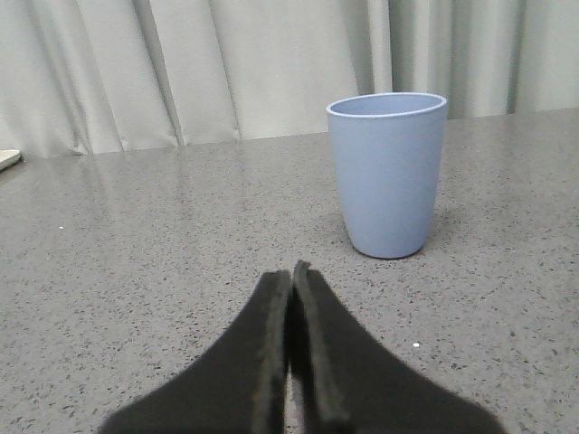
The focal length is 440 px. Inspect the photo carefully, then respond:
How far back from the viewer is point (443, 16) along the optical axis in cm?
64.5

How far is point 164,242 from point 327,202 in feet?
0.503

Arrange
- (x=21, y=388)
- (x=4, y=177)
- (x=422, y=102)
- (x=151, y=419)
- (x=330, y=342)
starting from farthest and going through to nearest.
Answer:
(x=4, y=177) → (x=422, y=102) → (x=21, y=388) → (x=330, y=342) → (x=151, y=419)

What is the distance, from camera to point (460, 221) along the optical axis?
0.358 m

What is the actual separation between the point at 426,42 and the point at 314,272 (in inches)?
24.49

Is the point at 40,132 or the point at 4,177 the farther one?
the point at 40,132

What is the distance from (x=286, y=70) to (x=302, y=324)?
1.963 ft

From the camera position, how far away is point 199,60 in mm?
638

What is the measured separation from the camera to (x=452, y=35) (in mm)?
668

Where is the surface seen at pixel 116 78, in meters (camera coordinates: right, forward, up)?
(-0.252, 0.647, 0.172)

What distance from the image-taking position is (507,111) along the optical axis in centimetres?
70.0

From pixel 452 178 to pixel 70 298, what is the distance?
0.357m

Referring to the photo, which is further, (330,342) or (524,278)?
(524,278)

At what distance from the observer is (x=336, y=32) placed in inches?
24.86

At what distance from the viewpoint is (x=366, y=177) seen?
11.18 inches

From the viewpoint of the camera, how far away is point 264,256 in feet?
1.101

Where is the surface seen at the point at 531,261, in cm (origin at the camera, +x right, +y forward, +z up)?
(15.9, 29.4, -4.3)

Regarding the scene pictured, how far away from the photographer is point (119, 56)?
63.5cm

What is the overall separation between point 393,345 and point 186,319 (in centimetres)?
12.3

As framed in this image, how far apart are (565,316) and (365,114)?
0.182 metres

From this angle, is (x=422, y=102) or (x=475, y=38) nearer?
(x=422, y=102)

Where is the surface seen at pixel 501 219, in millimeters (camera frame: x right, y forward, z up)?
(168, 356, -18)

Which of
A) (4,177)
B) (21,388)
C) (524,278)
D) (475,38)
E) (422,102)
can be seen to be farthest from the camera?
(475,38)
